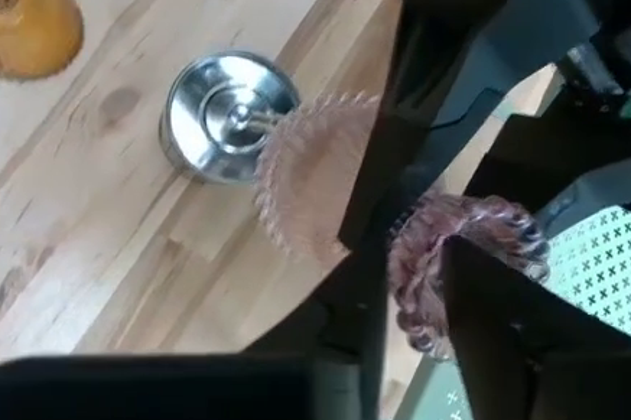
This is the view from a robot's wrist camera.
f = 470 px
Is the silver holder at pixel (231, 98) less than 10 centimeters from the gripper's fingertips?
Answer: no
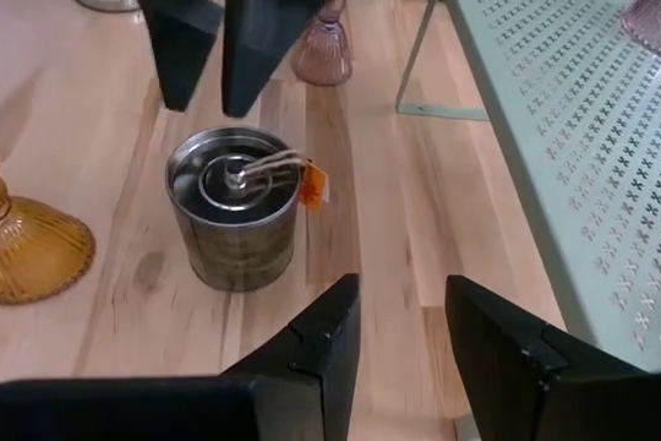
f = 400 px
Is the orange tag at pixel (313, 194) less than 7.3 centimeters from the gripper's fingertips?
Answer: no
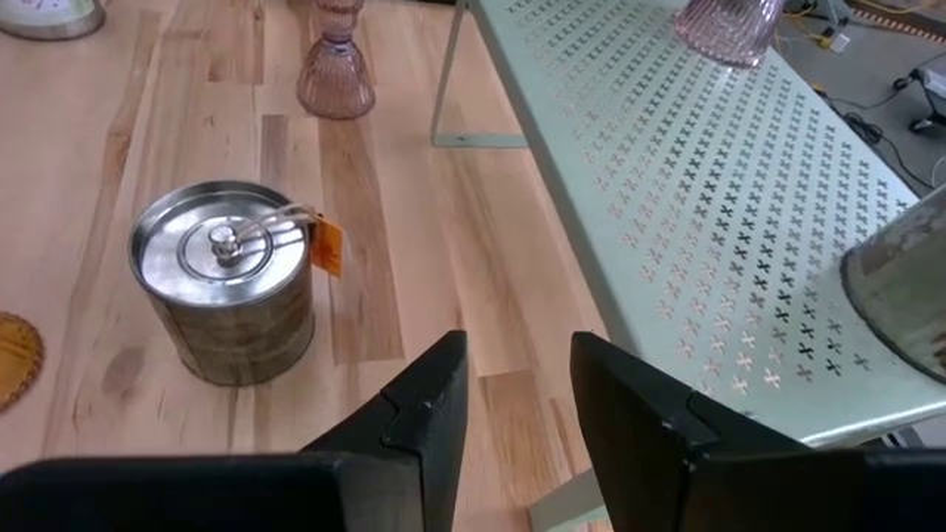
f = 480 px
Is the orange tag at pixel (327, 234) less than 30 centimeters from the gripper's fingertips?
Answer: yes
